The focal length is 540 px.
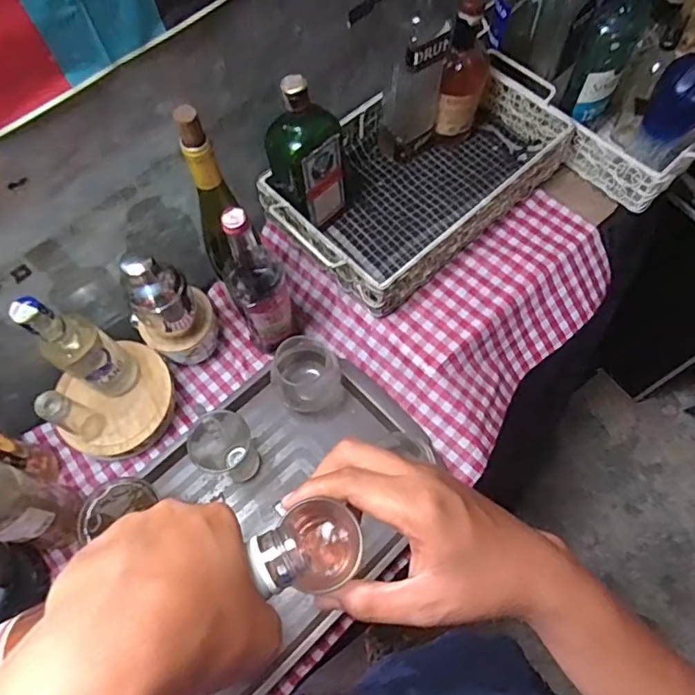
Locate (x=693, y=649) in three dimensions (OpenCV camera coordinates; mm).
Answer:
(775, 674, 1206)

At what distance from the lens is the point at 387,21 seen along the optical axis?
730mm

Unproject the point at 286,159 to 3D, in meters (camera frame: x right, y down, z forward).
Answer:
(-0.077, -0.237, 0.679)

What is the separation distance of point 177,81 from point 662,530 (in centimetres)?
140.0

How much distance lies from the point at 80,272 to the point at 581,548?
49.07 inches

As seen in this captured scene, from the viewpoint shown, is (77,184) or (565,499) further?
(565,499)

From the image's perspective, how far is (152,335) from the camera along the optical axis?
716 millimetres

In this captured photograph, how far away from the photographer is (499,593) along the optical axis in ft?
0.930

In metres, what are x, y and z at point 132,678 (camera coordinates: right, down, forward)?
(-0.075, 0.115, 0.188)

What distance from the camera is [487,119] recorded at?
878 millimetres

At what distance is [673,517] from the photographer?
51.92 inches

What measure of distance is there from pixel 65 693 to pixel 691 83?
2.730 feet

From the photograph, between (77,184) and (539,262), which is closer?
(77,184)

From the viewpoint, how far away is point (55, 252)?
60.4 cm

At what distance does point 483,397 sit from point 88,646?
2.021ft

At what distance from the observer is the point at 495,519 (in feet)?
0.988

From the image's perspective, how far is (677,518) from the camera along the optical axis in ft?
4.322

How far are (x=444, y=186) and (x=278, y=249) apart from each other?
27.5cm

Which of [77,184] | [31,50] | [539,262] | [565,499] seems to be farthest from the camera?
[565,499]

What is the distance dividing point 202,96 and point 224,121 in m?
0.054

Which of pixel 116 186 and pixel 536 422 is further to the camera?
pixel 536 422

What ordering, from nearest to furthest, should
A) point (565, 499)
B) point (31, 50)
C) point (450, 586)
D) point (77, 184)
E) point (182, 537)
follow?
point (182, 537) < point (450, 586) < point (31, 50) < point (77, 184) < point (565, 499)

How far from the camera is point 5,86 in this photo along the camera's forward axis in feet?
1.483
